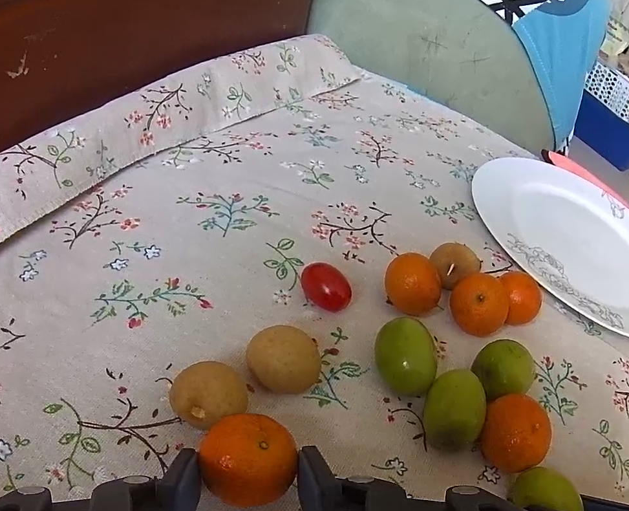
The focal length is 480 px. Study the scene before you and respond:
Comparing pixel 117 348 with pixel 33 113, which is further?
pixel 33 113

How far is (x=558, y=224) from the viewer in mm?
369

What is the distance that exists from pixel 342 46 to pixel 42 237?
0.440 meters

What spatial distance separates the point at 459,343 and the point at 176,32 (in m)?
0.304

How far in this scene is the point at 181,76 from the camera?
0.344 meters

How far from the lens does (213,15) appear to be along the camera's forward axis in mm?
376

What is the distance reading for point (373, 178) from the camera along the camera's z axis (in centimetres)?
35.1

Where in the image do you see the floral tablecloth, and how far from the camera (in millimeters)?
[123,258], 241 millimeters

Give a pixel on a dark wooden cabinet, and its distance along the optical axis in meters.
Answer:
[97, 25], 0.271 meters

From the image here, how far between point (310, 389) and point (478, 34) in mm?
448

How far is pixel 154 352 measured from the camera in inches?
7.89

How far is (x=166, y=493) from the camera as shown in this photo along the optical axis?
9.4cm

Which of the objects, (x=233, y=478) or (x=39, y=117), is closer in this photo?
(x=233, y=478)

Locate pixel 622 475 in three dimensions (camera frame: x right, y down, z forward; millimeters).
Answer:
(173, 107, 204)

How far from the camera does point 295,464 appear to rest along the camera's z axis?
0.455 feet

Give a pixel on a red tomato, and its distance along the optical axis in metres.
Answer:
[326,285], 0.236 metres

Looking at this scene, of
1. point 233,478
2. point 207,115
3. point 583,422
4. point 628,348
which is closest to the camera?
point 233,478

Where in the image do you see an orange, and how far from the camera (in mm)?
[248,455], 132 mm

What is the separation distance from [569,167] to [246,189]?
1.080 ft

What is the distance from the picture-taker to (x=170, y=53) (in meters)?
0.352

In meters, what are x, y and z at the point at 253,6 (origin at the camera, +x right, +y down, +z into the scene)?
(-0.050, -0.243, 0.421)
